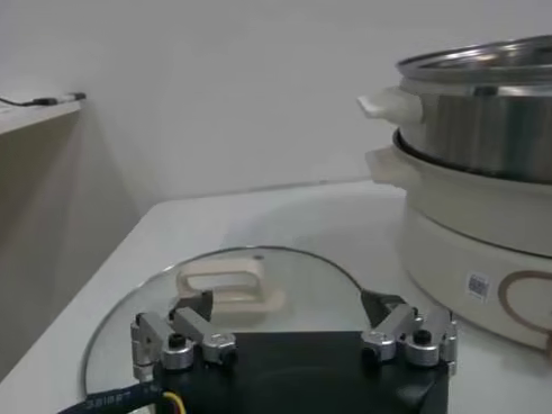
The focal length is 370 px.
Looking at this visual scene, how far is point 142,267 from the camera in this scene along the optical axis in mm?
499

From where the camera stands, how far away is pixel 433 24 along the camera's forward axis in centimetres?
58.5

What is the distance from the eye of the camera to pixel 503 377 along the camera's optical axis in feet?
0.93

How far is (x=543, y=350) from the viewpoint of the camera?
290 millimetres

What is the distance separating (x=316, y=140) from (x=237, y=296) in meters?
0.39

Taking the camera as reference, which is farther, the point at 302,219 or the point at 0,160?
the point at 0,160

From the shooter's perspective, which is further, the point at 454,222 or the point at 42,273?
the point at 42,273

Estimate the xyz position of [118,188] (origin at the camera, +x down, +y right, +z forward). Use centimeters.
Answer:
(-3.7, -31.3, 72.5)

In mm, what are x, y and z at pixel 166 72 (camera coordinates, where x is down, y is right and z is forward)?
(-232, -190, 637)

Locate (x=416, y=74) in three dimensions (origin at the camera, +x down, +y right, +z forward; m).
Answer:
(-0.107, 0.113, 0.300)

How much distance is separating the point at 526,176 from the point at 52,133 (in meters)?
0.75

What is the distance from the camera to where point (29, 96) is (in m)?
0.67

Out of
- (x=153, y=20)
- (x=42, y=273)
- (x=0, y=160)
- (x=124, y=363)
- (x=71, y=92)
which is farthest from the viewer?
(x=42, y=273)

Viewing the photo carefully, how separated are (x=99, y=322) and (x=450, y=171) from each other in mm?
384

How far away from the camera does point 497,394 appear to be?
0.27m

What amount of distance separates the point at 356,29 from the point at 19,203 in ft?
2.40

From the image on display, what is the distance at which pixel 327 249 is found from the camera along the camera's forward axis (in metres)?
0.49

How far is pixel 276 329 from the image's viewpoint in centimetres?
35.8

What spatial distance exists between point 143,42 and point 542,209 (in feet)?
2.02

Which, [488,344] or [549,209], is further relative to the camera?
[488,344]

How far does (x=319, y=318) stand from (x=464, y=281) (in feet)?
0.45

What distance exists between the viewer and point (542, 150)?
0.24m

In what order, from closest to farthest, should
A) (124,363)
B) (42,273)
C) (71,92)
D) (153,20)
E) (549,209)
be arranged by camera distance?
(549,209)
(124,363)
(153,20)
(71,92)
(42,273)
